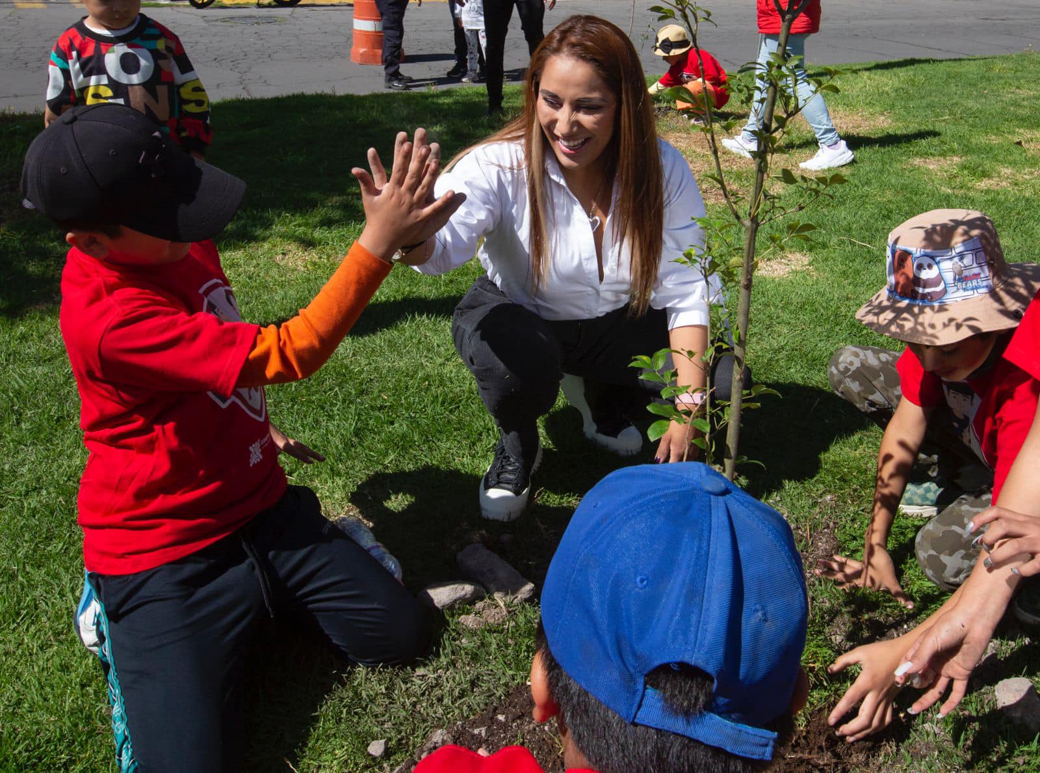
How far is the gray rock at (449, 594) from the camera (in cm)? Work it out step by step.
Edge pixels: (426, 600), (480, 586)
Physical size ≈ 16.5 cm
Size in pixels = √((480 - 426)² + (600 - 586)²) = 56 px
Focal length ≈ 900 px
Depth = focal length · physical size / size in pixels = 900 · 16.5 / 56 = 265.2 cm
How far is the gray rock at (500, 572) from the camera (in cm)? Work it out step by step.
Edge pixels: (458, 552), (530, 599)
Physical size ≈ 26.0 cm
Size in pixels = √((530 - 458)² + (599 - 552)²) = 86 px
Depth = focal length · physical size / size in pixels = 900 · 26.0 / 86 = 272.1 cm
